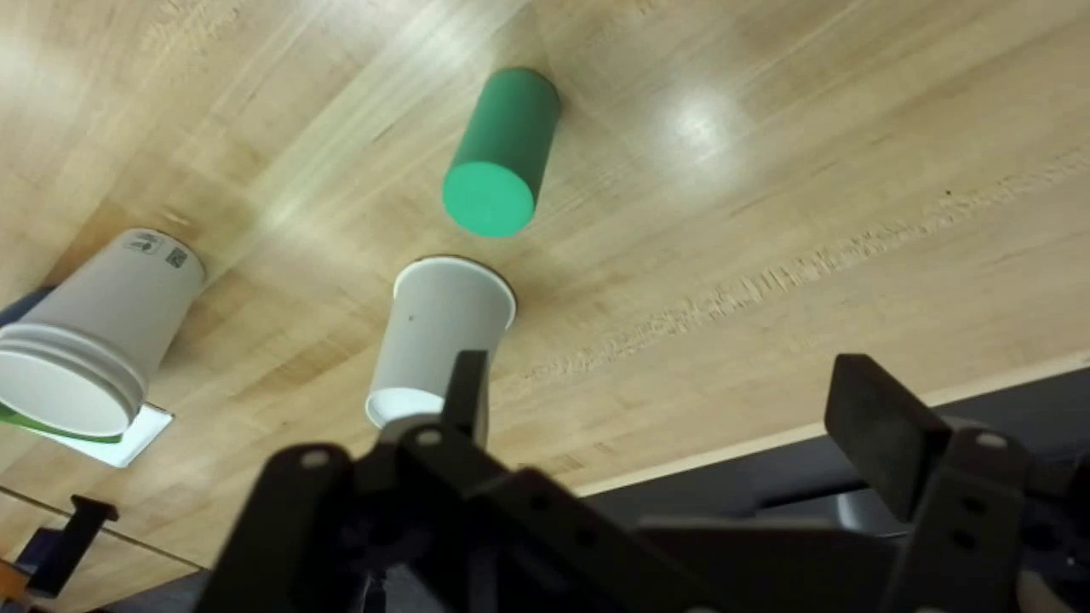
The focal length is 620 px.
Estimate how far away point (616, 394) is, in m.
0.452
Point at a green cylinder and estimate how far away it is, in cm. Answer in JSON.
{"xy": [497, 167], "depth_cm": 22.7}
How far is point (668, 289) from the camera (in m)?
0.370
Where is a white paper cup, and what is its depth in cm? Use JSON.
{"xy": [85, 346], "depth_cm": 33.3}
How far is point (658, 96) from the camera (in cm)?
28.8
